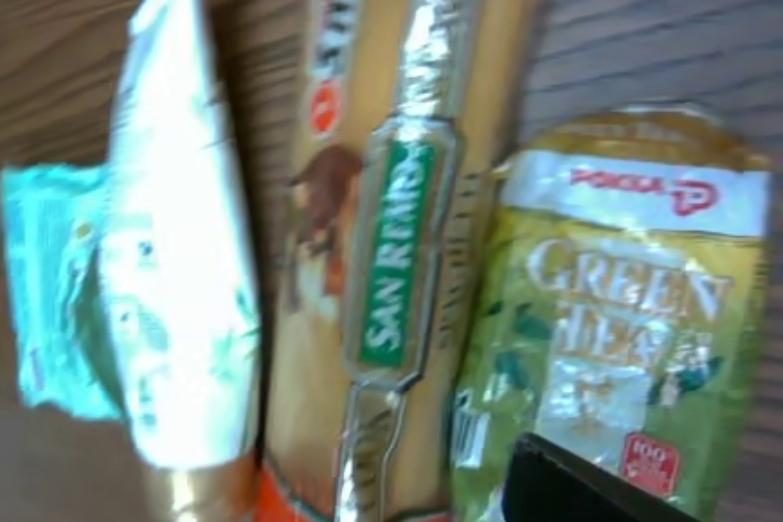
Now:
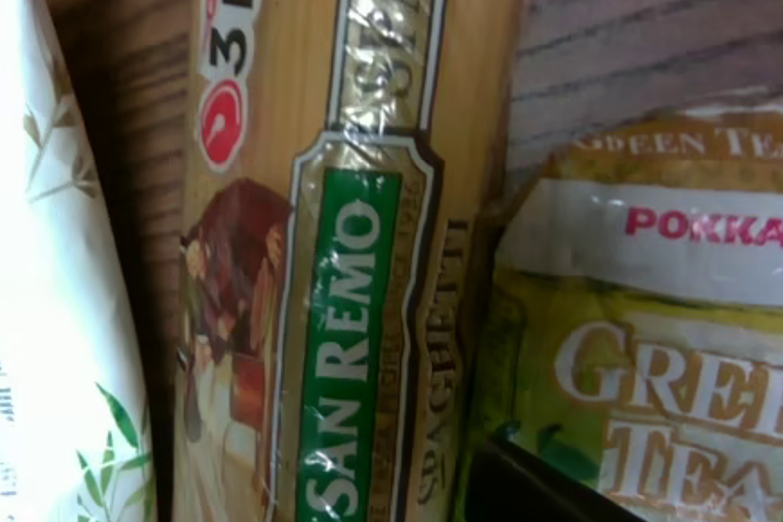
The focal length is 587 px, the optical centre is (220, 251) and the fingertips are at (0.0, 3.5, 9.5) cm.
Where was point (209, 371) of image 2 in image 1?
[307, 266]
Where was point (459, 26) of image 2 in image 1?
[480, 56]
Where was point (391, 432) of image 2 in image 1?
[420, 300]
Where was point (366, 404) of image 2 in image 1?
[408, 282]
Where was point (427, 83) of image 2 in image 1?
[458, 90]
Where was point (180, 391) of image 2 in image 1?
[282, 286]
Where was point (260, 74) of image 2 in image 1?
[350, 78]
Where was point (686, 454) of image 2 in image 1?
[606, 322]
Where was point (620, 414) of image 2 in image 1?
[567, 298]
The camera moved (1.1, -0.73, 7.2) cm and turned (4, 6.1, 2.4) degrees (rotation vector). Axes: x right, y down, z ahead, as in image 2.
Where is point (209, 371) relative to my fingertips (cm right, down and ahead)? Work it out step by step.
Match in image 1: (307, 266)
Lens distortion: small
Without the rotation = (307, 266) rotated by (-4, -6.1, -2.4) degrees = (246, 304)
Disparity in y = 304 - 371 = -67 px
Pixels from centre = 304 - 251 = 53 px
Depth = (focal length * move down - pixels from centre * move ahead) / disparity = (587 * (-0.73) - 53 * 7.2) / (-67) = (-428.51 - 381.6) / (-67) = -810.11 / (-67) = 12.1 cm
Right of the camera = (x - centre x) * depth / focal length = (209 - 220) * 12.1 / 587 = -0.2 cm
Down from the camera = (y - centre y) * depth / focal length = (371 - 251) * 12.1 / 587 = 2.5 cm
Offset = (right, down, depth) - fingertips = (-0.2, 2.5, 12.1) - (0.0, 3.5, 9.5) = (-0.2, -1.0, 2.6) cm
Would the fingertips close on that exact spot? no
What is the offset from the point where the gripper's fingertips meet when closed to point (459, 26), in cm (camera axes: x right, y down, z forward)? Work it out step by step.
Match in image 1: (480, 56)
Lens distortion: small
Without the rotation = (480, 56) rotated by (-4, -6.1, -2.4) degrees = (397, 98)
Disparity in y = 98 - 26 = 72 px
Pixels from centre = 98 - 251 = -153 px
Depth = (focal length * move down - pixels from centre * move ahead) / disparity = (587 * (-0.73) - (-153) * 7.2) / 72 = (-428.51 - (-1101.6)) / 72 = 673.09 / 72 = 9.3 cm
Right of the camera = (x - centre x) * depth / focal length = (459 - 220) * 9.3 / 587 = 3.8 cm
Down from the camera = (y - centre y) * depth / focal length = (26 - 251) * 9.3 / 587 = -3.6 cm
Offset = (right, down, depth) - fingertips = (3.8, -3.6, 9.3) - (0.0, 3.5, 9.5) = (3.8, -7.1, -0.2) cm
Would the fingertips close on that exact spot? no
